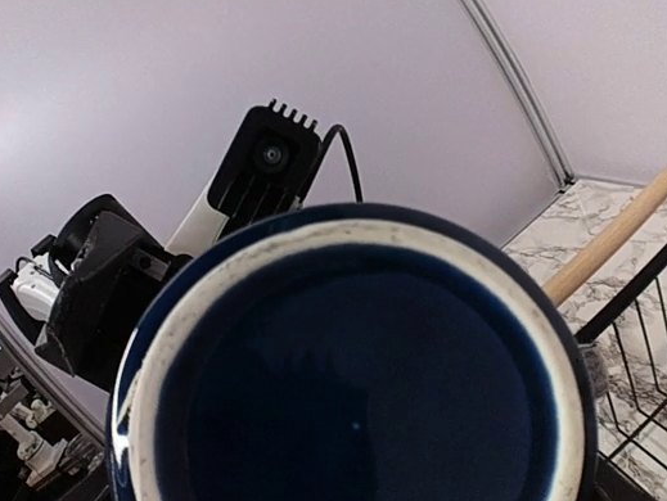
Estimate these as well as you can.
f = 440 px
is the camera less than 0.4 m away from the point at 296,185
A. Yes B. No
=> A. Yes
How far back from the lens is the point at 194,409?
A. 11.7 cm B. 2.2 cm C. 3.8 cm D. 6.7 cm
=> D. 6.7 cm
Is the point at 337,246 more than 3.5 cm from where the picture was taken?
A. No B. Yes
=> B. Yes
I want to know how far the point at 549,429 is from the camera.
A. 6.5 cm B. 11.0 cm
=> A. 6.5 cm
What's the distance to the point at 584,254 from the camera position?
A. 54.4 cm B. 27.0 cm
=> B. 27.0 cm
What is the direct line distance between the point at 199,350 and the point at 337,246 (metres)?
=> 0.028 m.
